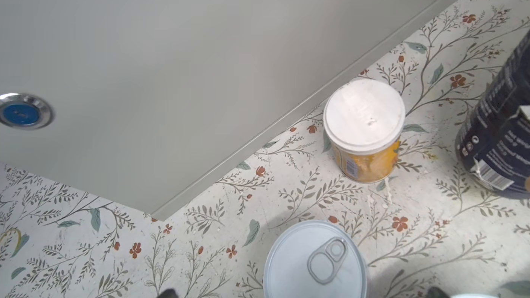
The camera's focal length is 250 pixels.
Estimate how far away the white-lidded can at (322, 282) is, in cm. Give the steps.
Physical size ≈ 7.4 cm
Opposite edges: (263, 282), (367, 282)
Size in the image = 367 - 263 = 104 px
Depth = focal length · physical size / size in the image = 250 · 7.4 / 104 = 17.8 cm
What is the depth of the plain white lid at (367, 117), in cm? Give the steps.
Physical size ≈ 6.5 cm
Opposite edges: (325, 105), (402, 128)
Size in the image = √((402 - 325)² + (128 - 105)²) = 80 px
Depth = focal length · physical size / size in the image = 250 · 6.5 / 80 = 20.3 cm
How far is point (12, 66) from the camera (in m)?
0.147
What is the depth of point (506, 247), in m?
0.206
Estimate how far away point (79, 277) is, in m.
0.311
